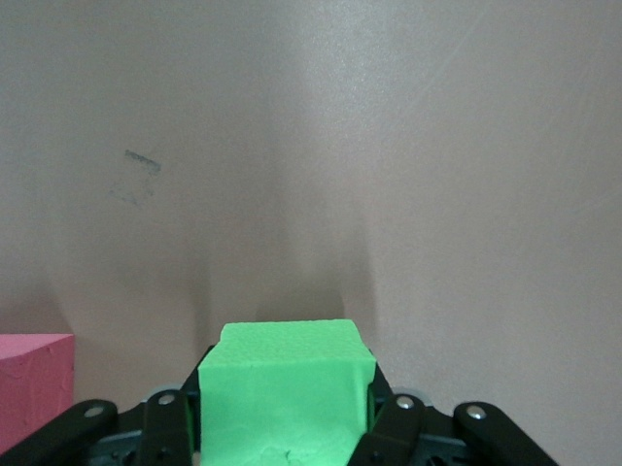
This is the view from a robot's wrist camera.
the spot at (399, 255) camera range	19.2 centimeters
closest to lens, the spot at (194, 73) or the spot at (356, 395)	the spot at (356, 395)
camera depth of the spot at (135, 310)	18.7 centimeters
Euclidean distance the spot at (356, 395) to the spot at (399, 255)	8.1 centimeters
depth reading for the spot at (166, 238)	18.9 centimeters
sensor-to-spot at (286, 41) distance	19.5 centimeters
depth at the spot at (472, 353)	19.0 centimeters
